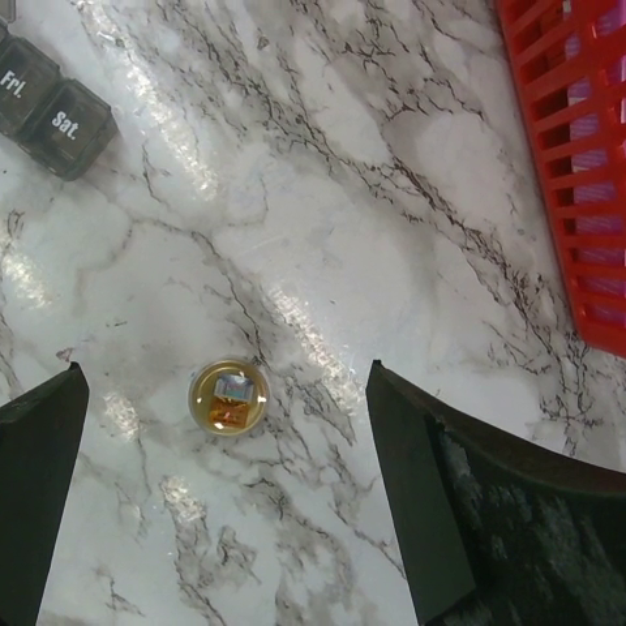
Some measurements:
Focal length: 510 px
Question: What is the fingertip distance to the gold bottle cap?
[a] 1.8 in [b] 3.9 in [c] 8.5 in
Answer: b

